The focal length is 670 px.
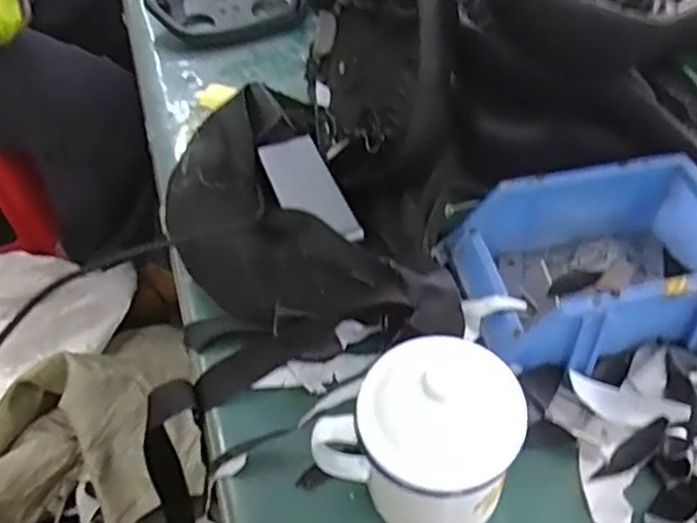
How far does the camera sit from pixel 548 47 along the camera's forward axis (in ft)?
1.531

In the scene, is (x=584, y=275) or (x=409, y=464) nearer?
(x=409, y=464)

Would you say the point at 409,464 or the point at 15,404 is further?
the point at 15,404

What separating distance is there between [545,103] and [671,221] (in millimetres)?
130

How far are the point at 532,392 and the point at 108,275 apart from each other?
0.836 m

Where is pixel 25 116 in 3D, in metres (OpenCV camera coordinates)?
(-0.538, -0.242, 1.162)

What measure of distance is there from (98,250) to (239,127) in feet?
2.989

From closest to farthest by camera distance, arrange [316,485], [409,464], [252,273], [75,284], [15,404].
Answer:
1. [409,464]
2. [316,485]
3. [252,273]
4. [15,404]
5. [75,284]

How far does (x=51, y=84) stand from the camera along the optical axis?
1164 mm

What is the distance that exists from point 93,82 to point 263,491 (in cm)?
99.7

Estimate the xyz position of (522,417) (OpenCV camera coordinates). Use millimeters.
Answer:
(87, 78, 333)

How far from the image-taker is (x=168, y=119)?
694 millimetres

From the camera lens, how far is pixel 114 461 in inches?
29.85

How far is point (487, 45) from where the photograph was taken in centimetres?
48.2

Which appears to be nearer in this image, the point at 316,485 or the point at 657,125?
the point at 316,485

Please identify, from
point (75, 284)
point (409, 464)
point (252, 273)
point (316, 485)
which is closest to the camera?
point (409, 464)

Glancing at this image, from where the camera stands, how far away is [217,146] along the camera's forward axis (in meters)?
0.562

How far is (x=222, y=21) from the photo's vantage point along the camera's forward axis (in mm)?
819

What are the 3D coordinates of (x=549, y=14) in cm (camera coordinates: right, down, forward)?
(13.3, -16.4, 44.0)

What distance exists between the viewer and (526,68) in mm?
488

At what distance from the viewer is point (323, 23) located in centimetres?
58.2

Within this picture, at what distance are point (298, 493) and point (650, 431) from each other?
219mm

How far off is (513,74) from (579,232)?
13.0cm
